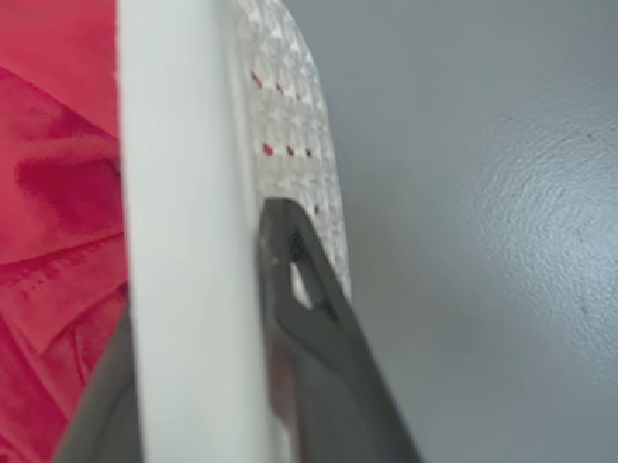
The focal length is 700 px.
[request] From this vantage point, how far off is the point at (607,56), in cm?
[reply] 20.9 centimeters.
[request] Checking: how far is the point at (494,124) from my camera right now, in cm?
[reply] 21.8 centimeters.
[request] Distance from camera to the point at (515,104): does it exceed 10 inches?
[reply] No.
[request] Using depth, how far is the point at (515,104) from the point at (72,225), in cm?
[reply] 13.6 centimeters.
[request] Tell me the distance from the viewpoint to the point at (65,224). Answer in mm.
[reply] 163 millimeters.
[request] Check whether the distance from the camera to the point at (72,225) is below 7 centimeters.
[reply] No.
